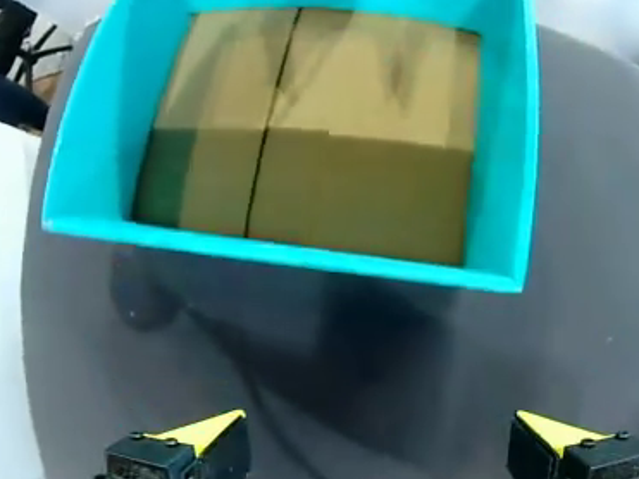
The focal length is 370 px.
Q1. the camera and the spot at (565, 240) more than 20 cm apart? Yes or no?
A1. Yes.

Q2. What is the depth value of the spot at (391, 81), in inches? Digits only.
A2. 13.8

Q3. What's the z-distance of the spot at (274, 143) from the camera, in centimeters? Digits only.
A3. 36.2

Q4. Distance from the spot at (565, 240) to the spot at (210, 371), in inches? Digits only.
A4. 15.9

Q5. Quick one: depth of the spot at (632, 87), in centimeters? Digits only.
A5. 31.6

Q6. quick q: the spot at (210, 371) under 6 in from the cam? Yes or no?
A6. No.

